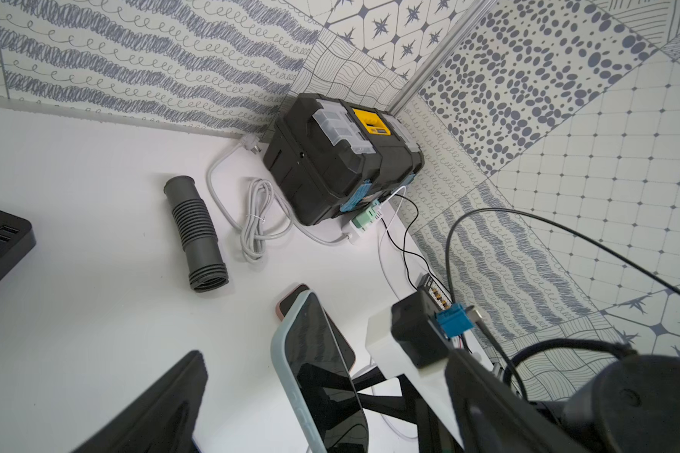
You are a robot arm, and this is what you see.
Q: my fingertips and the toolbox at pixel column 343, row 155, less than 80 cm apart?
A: yes
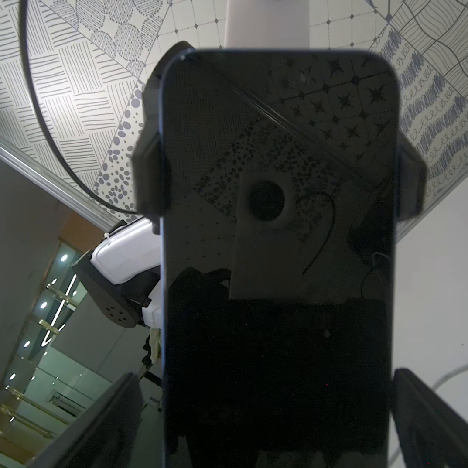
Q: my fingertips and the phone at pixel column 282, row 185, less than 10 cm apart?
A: yes
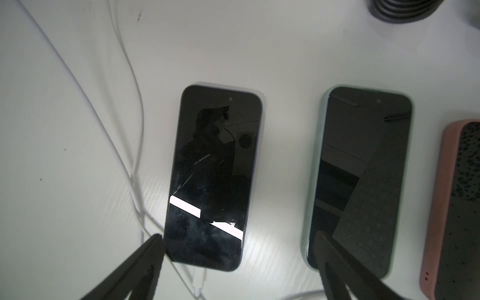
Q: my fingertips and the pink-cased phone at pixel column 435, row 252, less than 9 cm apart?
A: no
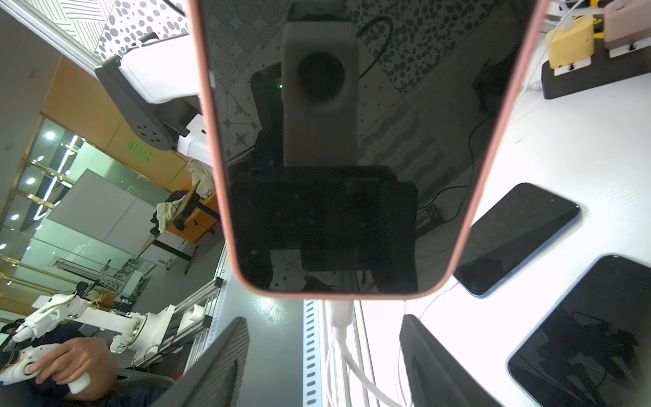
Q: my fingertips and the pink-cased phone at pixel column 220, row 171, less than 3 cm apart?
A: no
